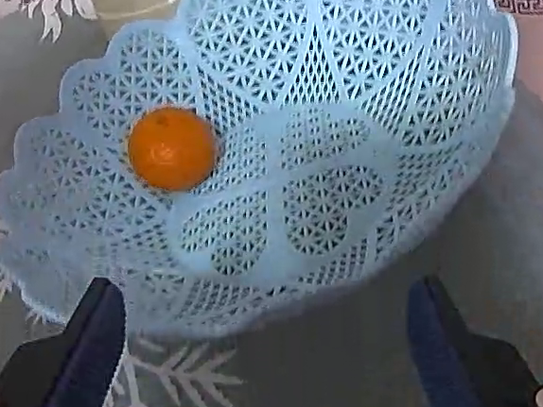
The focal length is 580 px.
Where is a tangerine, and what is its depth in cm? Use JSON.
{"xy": [170, 147], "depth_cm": 25.2}
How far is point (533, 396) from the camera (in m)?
0.075
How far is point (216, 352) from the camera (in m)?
0.196
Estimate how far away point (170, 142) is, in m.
0.253
